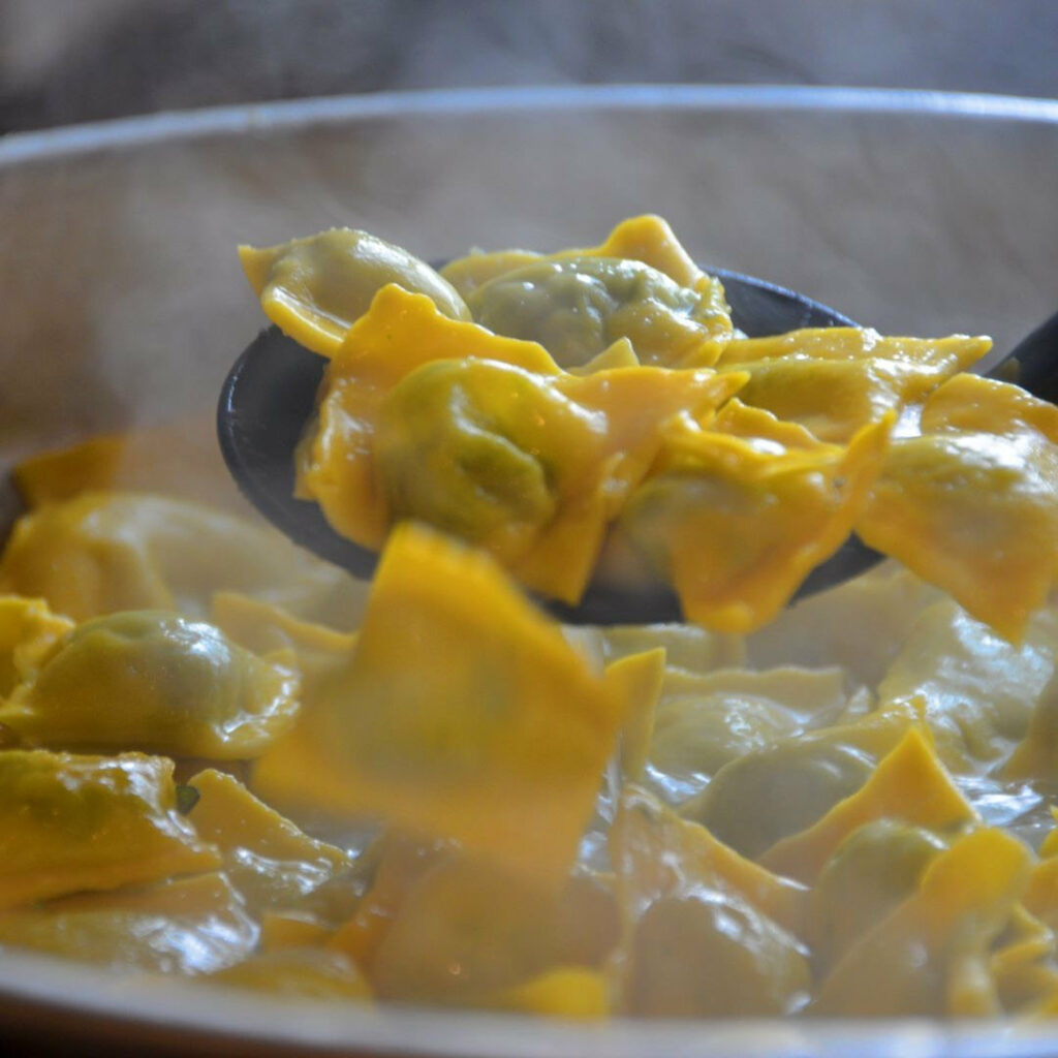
What is the distance between the camera and the ravioli at 457,715? (in mm) Just the number.

308

What depth would a depth sensor at the camera report for the point at 497,782? (in mm) Just the number.

311

Check: the point at 414,620 nearer than 600 millimeters to camera? Write 1 for yes and 0 for no.

1

